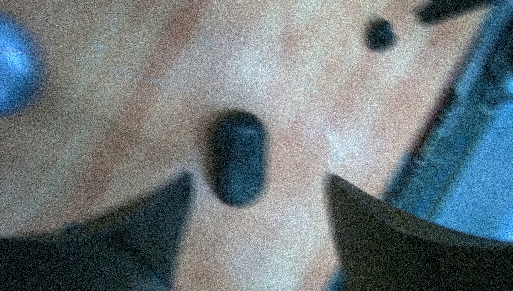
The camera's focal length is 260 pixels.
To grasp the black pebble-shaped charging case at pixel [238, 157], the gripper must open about 3.7 centimetres.
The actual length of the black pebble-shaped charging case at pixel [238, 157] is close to 6.5 centimetres.
